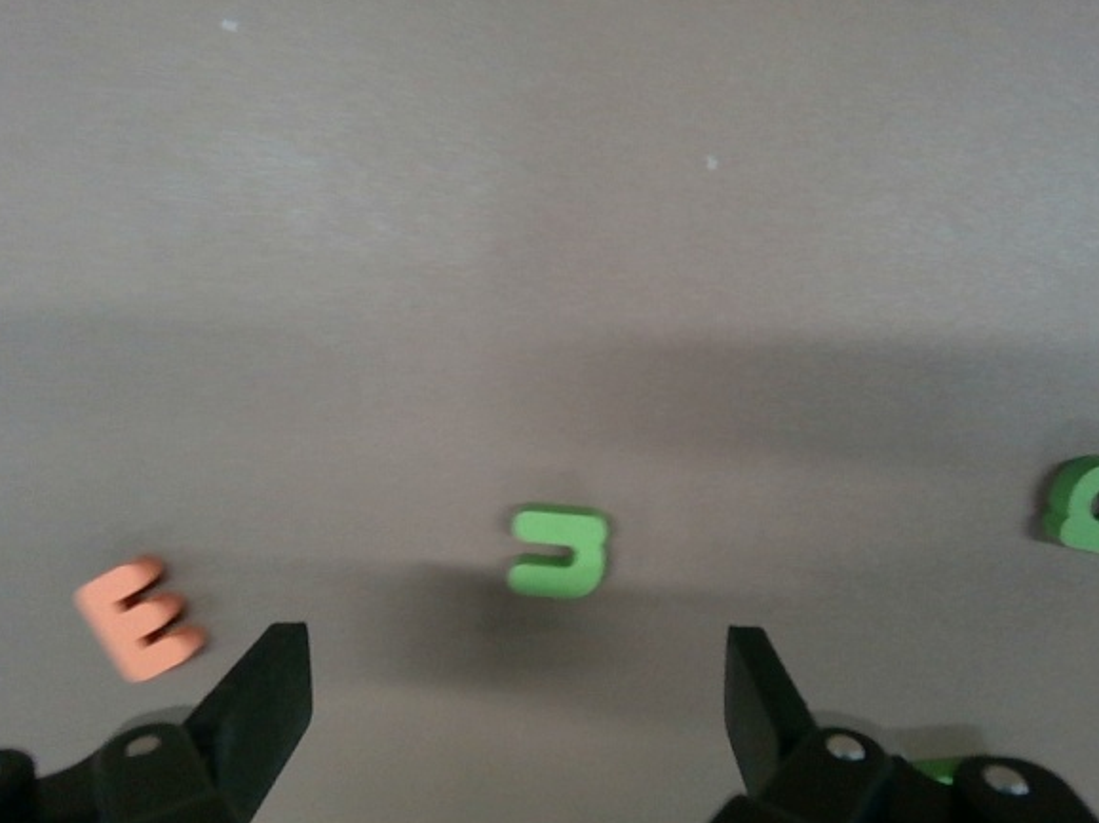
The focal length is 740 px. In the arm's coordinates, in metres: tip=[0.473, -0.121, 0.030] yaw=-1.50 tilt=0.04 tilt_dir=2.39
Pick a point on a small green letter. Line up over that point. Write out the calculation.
Small green letter: at (571, 574)
Going straight down, the gripper lands at: (530, 599)
Error right in the picture ≈ 0.012 m
Error up in the picture ≈ 0.009 m
Picture right, in the arm's axes = (cos(yaw), sin(yaw)) = (cos(-1.50), sin(-1.50)) = (0.071, -0.997)
Picture up, in the arm's axes = (-sin(yaw), cos(yaw)) = (0.997, 0.071)
Move = error right × picture right + error up × picture up = 0.012 × (0.071, -0.997) + 0.009 × (0.997, 0.071) = (0.010, -0.011) m
Target = tip + move = (0.473, -0.121) + (0.010, -0.011) = (0.483, -0.132) m
Distance to move = √(0.010² + (-0.011)²) = 0.015 m
Lined up to begin with (within 0.02 m)? 0.015 < 0.02, so yes
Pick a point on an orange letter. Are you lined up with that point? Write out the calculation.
Orange letter: at (128, 622)
Going straight down, the gripper lands at: (530, 599)
Error right in the picture ≈ -0.111 m
Error up in the picture ≈ -0.003 m
Picture right, in the arm's axes = (cos(yaw), sin(yaw)) = (cos(-1.50), sin(-1.50)) = (0.071, -0.997)
Picture up, in the arm's axes = (-sin(yaw), cos(yaw)) = (0.997, 0.071)
Move = error right × picture right + error up × picture up = -0.111 × (0.071, -0.997) + (-0.003) × (0.997, 0.071) = (-0.011, 0.110) m
Target = tip + move = (0.473, -0.121) + (-0.011, 0.110) = (0.462, -0.011) m
Distance to move = √((-0.011)² + 0.110²) = 0.111 m
Lined up (within 0.02 m)? 0.111 ≥ 0.02, so no
